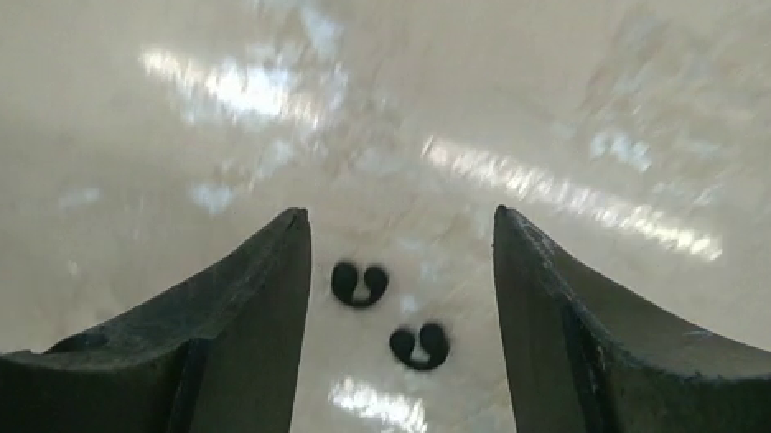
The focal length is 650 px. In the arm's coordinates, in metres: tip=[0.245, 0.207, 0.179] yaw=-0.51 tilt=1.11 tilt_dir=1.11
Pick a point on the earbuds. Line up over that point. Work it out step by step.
Earbuds: pixel (358, 285)
Going straight down, the gripper lands at: (438, 260)
Offset right in the image ≈ -0.038 m
Offset up in the image ≈ -0.012 m
Image right, in the arm's axes = (cos(yaw), sin(yaw)) = (cos(-0.51), sin(-0.51)) = (0.873, -0.488)
Image up, in the arm's axes = (-sin(yaw), cos(yaw)) = (0.488, 0.873)
Move = offset right × image right + offset up × image up = -0.038 × (0.873, -0.488) + (-0.012) × (0.488, 0.873) = (-0.039, 0.008) m
New position = tip + move = (0.245, 0.207) + (-0.039, 0.008) = (0.206, 0.215) m
Length of the move = √((-0.039)² + 0.008²) = 0.040 m
Lined up already (within 0.02 m)? 0.040 ≥ 0.02, so no
